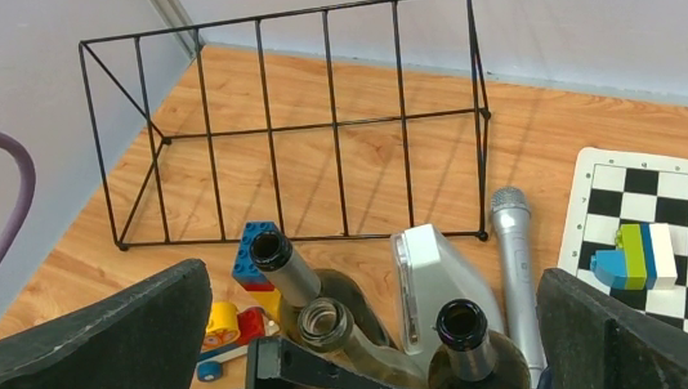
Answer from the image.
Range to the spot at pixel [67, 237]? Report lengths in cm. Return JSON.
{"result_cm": 86.1}
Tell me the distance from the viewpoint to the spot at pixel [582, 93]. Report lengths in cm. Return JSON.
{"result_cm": 73.9}
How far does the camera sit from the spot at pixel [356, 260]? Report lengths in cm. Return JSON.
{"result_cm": 68.9}
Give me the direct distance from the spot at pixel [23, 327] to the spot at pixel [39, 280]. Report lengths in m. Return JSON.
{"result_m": 0.072}
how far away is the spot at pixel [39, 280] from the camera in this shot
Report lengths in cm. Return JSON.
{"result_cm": 82.8}
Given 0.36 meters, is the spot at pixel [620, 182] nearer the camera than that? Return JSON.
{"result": false}
